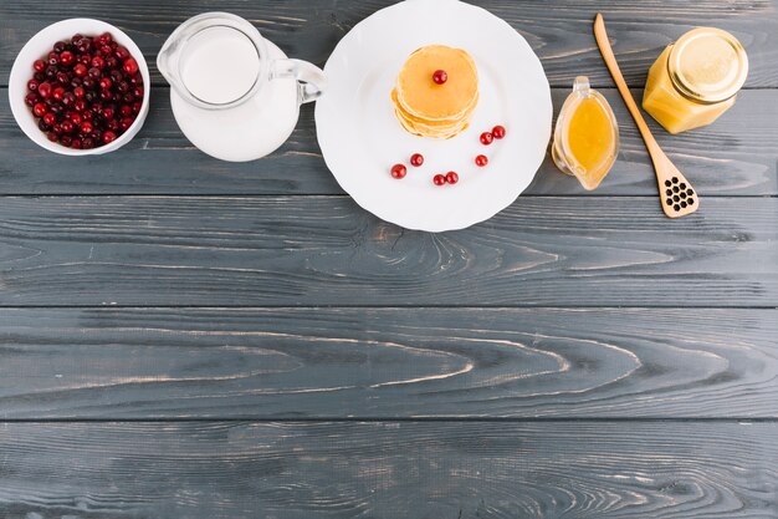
- In this image, is the jar with yellow lid at (695,79) narrower than 40 millimeters?
- no
- Compute the depth of the bowl of red currants at (80,87) in camera coordinates. A rough figure will do.
- about 1008 millimeters
- Tell me how wide the glass pitcher at (234,86) is. A rough figure will do.
- about 137 millimeters
- Give me the depth of the jar with yellow lid at (695,79). A rough figure will do.
- about 1016 millimeters
